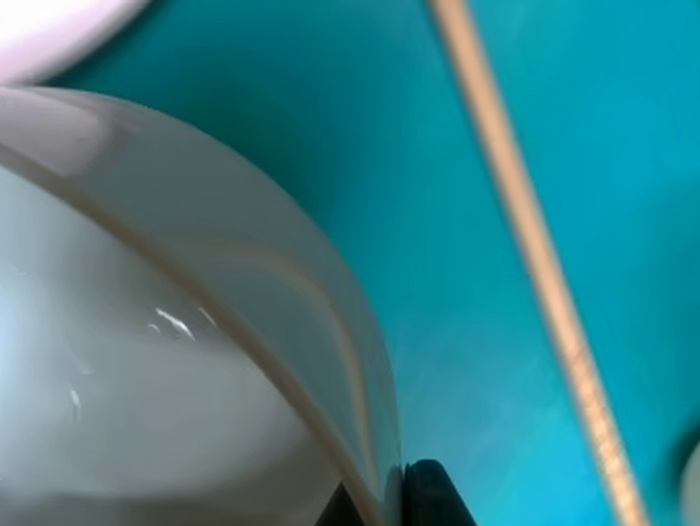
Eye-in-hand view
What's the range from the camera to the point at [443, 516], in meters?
0.074 m
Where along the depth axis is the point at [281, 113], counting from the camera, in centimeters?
16.2 cm
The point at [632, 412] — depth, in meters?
0.183 m
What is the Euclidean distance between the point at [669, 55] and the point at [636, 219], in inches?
1.6 in
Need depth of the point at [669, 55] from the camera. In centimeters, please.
15.6 cm
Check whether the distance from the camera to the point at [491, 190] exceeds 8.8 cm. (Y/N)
Y
